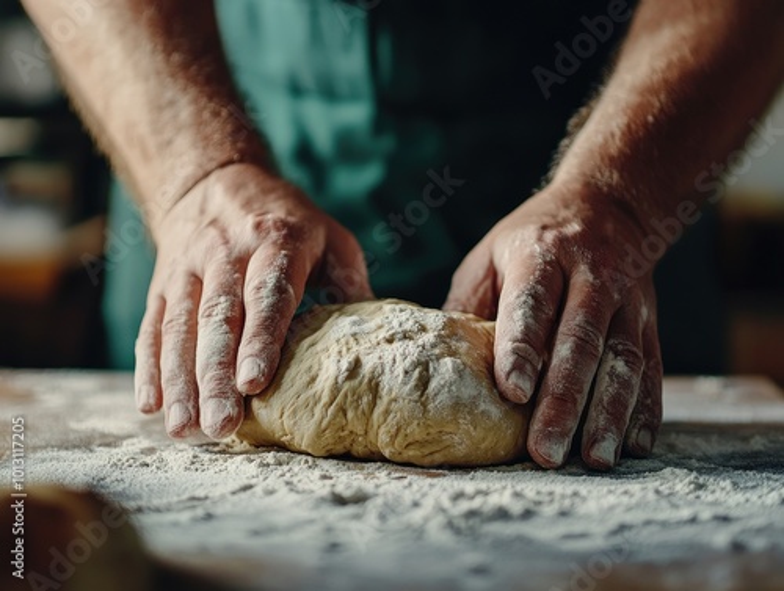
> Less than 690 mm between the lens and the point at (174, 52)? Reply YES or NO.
NO
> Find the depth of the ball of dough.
About 970 mm.
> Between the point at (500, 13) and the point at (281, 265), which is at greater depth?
That's the point at (500, 13).
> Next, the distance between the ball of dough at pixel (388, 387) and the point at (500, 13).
About 489 mm.
